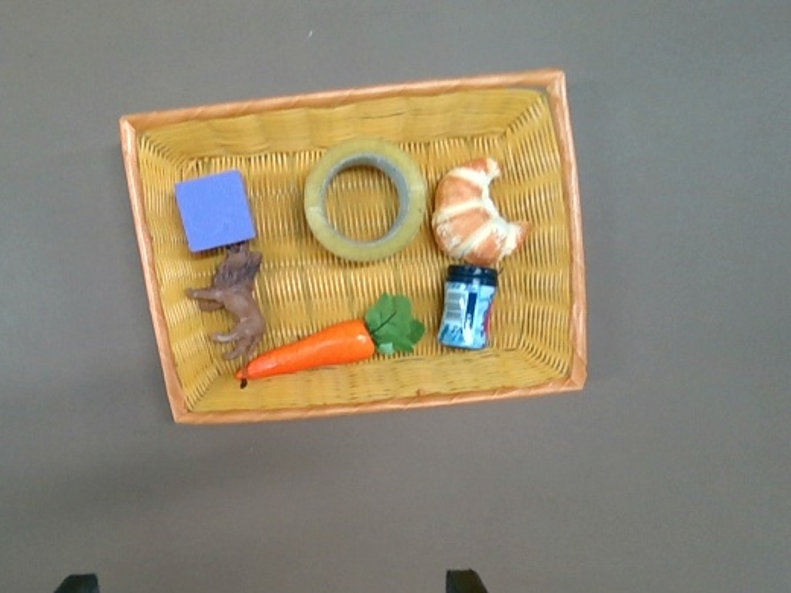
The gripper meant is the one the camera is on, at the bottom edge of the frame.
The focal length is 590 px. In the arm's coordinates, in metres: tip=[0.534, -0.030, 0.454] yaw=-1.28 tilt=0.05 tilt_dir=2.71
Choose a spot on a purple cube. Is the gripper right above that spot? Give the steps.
Purple cube: at (213, 206)
Where the gripper would land: (314, 361)
Offset right in the image ≈ -0.086 m
Offset up in the image ≈ 0.146 m
Image right, in the arm's axes = (cos(yaw), sin(yaw)) = (cos(-1.28), sin(-1.28)) = (0.287, -0.958)
Image up, in the arm's axes = (-sin(yaw), cos(yaw)) = (0.958, 0.287)
Move = offset right × image right + offset up × image up = -0.086 × (0.287, -0.958) + 0.146 × (0.958, 0.287) = (0.115, 0.124) m
New position = tip + move = (0.534, -0.030) + (0.115, 0.124) = (0.649, 0.094) m
Length of the move = √(0.115² + 0.124²) = 0.169 m
Lined up (within 0.02 m)? 0.169 ≥ 0.02, so no
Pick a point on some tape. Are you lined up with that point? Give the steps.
Tape: at (356, 152)
Where the gripper would land: (314, 361)
Offset right in the image ≈ 0.041 m
Offset up in the image ≈ 0.192 m
Image right, in the arm's axes = (cos(yaw), sin(yaw)) = (cos(-1.28), sin(-1.28)) = (0.287, -0.958)
Image up, in the arm's axes = (-sin(yaw), cos(yaw)) = (0.958, 0.287)
Move = offset right × image right + offset up × image up = 0.041 × (0.287, -0.958) + 0.192 × (0.958, 0.287) = (0.196, 0.016) m
New position = tip + move = (0.534, -0.030) + (0.196, 0.016) = (0.730, -0.014) m
Length of the move = √(0.196² + 0.016²) = 0.197 m
Lined up (within 0.02 m)? 0.197 ≥ 0.02, so no
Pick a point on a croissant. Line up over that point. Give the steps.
Croissant: at (470, 231)
Where the gripper would land: (314, 361)
Offset right in the image ≈ 0.146 m
Offset up in the image ≈ 0.122 m
Image right, in the arm's axes = (cos(yaw), sin(yaw)) = (cos(-1.28), sin(-1.28)) = (0.287, -0.958)
Image up, in the arm's axes = (-sin(yaw), cos(yaw)) = (0.958, 0.287)
Move = offset right × image right + offset up × image up = 0.146 × (0.287, -0.958) + 0.122 × (0.958, 0.287) = (0.159, -0.105) m
New position = tip + move = (0.534, -0.030) + (0.159, -0.105) = (0.693, -0.135) m
Length of the move = √(0.159² + (-0.105)²) = 0.191 m
Lined up before moving (within 0.02 m)? 0.191 ≥ 0.02, so no
